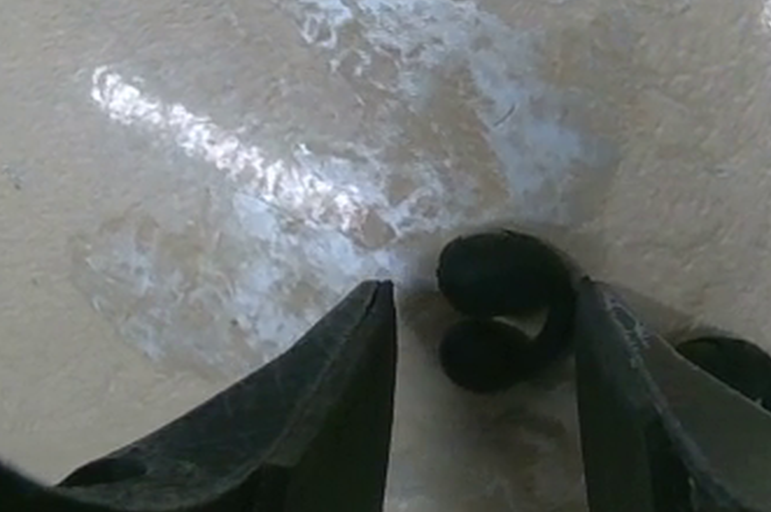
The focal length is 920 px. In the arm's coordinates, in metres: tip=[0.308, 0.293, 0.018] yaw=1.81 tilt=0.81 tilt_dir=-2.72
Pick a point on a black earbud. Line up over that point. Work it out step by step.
Black earbud: at (497, 275)
Going straight down, the gripper lands at: (482, 301)
Error right in the image ≈ 0.002 m
Error up in the image ≈ 0.005 m
Image right, in the arm's axes = (cos(yaw), sin(yaw)) = (cos(1.81), sin(1.81)) = (-0.237, 0.972)
Image up, in the arm's axes = (-sin(yaw), cos(yaw)) = (-0.972, -0.237)
Move = error right × image right + error up × image up = 0.002 × (-0.237, 0.972) + 0.005 × (-0.972, -0.237) = (-0.005, 0.001) m
Target = tip + move = (0.308, 0.293) + (-0.005, 0.001) = (0.303, 0.294) m
Distance to move = √((-0.005)² + 0.001²) = 0.005 m
Lined up already (within 0.02 m)? 0.005 < 0.02, so yes
